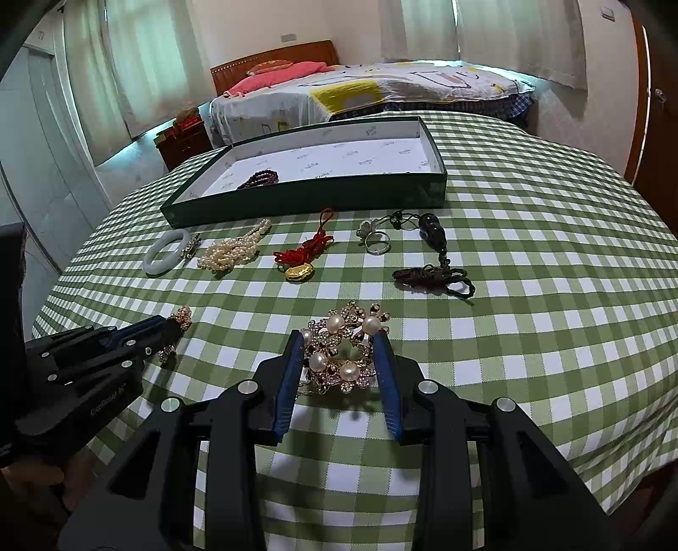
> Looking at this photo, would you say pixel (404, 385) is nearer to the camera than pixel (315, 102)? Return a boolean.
True
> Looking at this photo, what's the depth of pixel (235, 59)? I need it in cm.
172.5 centimetres.
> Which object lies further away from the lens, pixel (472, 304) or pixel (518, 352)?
Pixel (472, 304).
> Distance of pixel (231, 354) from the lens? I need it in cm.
15.3 centimetres.
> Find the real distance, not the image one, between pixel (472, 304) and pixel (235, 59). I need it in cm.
281.7 centimetres.
